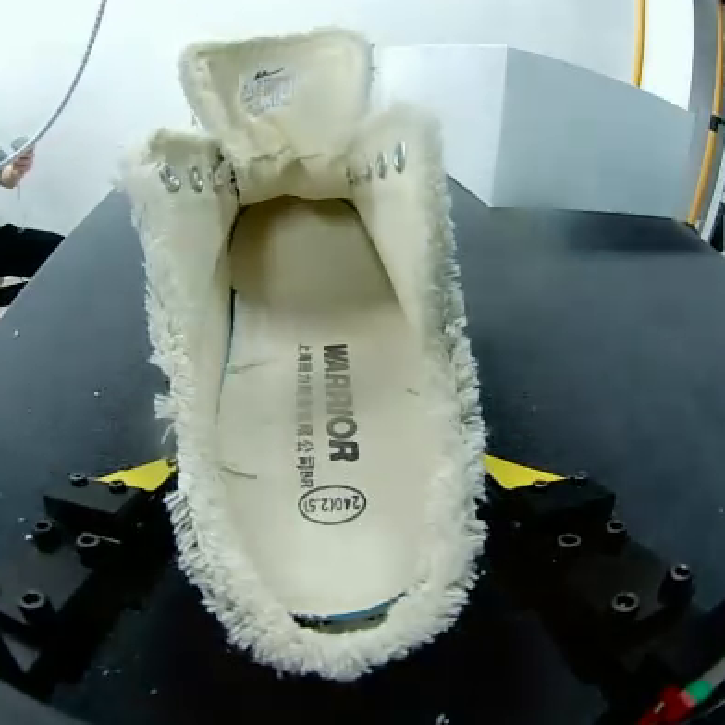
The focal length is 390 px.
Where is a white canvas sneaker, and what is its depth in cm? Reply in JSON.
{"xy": [304, 296], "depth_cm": 15.8}
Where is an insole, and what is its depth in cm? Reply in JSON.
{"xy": [328, 446], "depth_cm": 11.0}
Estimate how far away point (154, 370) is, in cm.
16.2
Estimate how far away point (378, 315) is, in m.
0.15
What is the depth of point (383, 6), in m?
0.89
